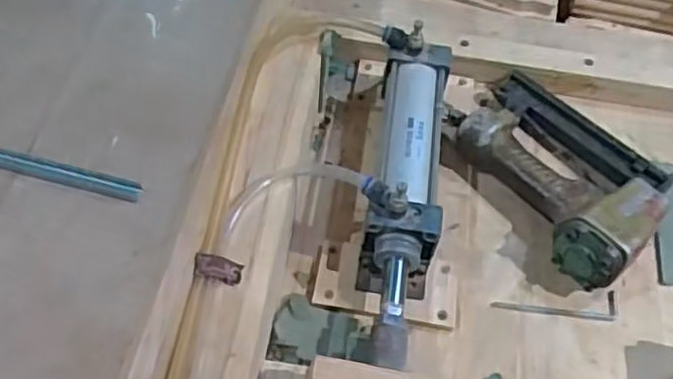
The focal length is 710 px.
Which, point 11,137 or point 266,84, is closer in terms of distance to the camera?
point 11,137

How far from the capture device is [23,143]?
49.2 cm

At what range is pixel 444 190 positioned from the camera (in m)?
0.682

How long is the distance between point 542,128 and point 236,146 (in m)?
0.316

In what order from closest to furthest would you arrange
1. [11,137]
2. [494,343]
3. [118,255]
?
[118,255] < [11,137] < [494,343]

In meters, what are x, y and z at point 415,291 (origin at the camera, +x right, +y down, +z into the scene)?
(0.067, 0.087, 0.604)

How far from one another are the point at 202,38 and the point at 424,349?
308 mm

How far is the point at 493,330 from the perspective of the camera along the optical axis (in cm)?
60.6

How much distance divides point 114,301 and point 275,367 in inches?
6.91

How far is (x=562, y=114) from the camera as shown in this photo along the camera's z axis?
0.703m

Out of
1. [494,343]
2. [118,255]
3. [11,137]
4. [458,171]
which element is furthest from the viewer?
[458,171]

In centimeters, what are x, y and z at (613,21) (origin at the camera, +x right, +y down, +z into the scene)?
(64.0, -38.8, 164.4)

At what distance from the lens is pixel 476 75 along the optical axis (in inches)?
29.82

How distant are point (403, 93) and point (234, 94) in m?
0.167

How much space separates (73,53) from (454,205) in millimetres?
358

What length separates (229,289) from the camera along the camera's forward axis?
1.689ft

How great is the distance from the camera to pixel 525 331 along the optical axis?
1.994ft

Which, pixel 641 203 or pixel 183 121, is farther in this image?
pixel 641 203

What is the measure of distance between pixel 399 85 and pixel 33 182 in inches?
13.22

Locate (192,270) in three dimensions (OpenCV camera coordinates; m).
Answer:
(-0.102, 0.057, 0.503)

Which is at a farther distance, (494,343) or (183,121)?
(494,343)

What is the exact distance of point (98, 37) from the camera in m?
0.548

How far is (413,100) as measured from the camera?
2.135ft
